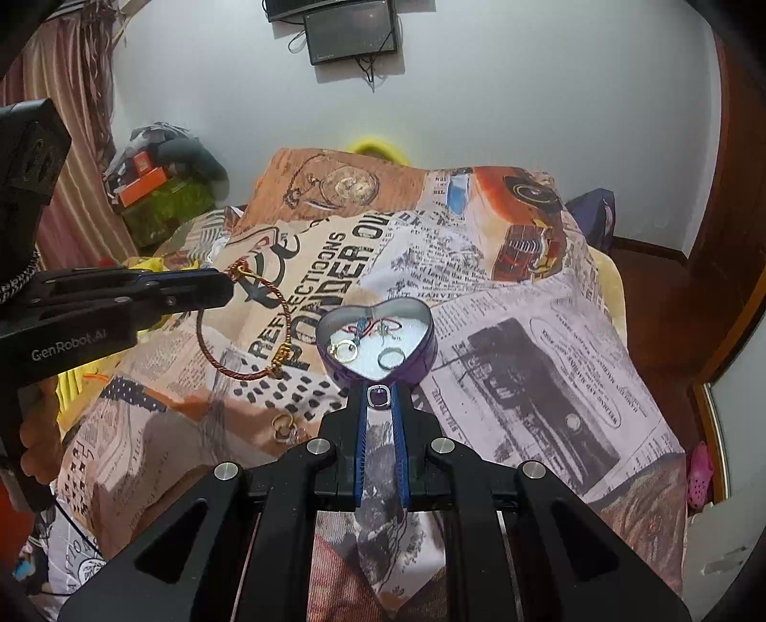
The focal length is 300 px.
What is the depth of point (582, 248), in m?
0.410
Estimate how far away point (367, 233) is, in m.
0.396
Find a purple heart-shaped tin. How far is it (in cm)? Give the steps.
Pixel: (416, 366)
Edge pixels: (320, 354), (435, 337)
Size in pixels = √((435 − 320)² + (354 − 337)²) = 116 px
Actual size ≈ 9.4 cm
Depth = focal length × actual size / size in pixels = 300 × 9.4 / 116 = 24.3 cm
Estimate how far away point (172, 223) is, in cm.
107.3
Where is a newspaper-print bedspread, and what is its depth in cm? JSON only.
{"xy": [533, 374], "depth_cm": 21.4}
